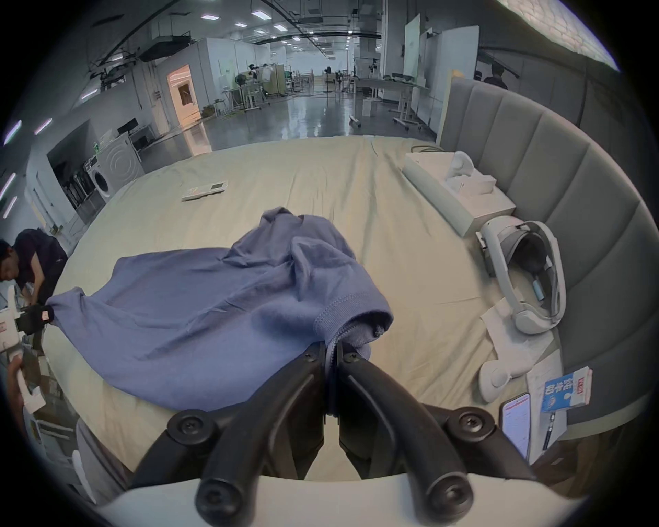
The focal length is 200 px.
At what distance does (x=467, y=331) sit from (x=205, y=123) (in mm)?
6613

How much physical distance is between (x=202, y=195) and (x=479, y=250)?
751mm

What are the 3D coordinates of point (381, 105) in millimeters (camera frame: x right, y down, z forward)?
(1235, -3785, 3558)

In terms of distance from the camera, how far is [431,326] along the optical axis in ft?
0.873

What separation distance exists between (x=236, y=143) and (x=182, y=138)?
2.963 m

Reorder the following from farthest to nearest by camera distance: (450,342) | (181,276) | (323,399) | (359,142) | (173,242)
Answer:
(359,142) → (173,242) → (181,276) → (450,342) → (323,399)

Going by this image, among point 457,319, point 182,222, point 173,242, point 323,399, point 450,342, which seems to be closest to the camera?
point 323,399

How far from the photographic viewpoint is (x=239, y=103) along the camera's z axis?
418.5 cm

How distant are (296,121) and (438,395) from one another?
3.675 metres

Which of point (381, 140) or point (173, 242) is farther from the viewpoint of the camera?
point (381, 140)

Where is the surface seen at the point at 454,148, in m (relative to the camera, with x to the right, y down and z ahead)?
(0.505, -0.467, 0.596)

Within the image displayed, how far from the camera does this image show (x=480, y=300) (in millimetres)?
284

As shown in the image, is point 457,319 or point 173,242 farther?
point 173,242

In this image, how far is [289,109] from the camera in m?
3.433

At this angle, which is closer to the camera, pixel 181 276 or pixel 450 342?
pixel 450 342

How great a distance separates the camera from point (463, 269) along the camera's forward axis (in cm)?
32.3

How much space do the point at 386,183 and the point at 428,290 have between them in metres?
0.316

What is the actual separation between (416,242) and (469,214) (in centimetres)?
13.9

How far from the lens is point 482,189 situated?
0.381 metres

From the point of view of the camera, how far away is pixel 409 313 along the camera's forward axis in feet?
0.925

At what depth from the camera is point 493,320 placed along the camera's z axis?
254 millimetres

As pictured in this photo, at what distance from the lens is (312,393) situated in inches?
2.67

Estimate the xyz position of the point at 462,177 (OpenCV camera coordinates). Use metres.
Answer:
(0.314, -0.203, 0.365)
